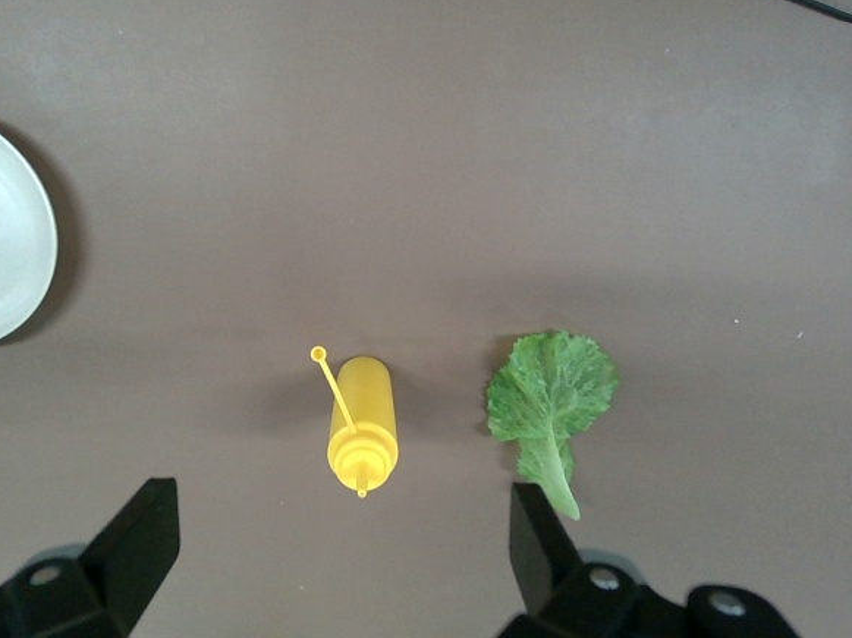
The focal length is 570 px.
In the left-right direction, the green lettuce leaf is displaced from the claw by 16cm right.
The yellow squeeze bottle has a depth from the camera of 37cm.
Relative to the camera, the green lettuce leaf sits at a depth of 50cm.
